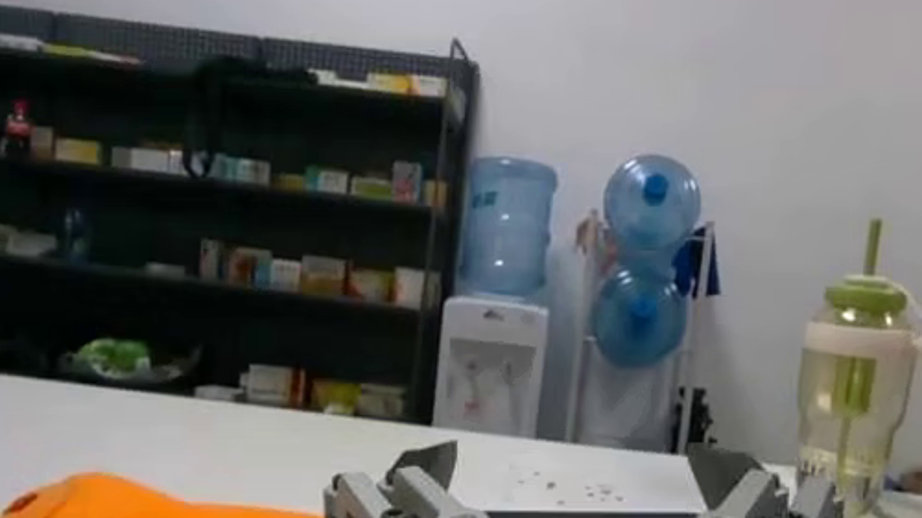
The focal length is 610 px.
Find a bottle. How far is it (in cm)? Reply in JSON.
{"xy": [15, 137], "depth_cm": 187.1}
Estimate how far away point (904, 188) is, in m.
1.99
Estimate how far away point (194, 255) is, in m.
2.11
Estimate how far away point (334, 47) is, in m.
2.01
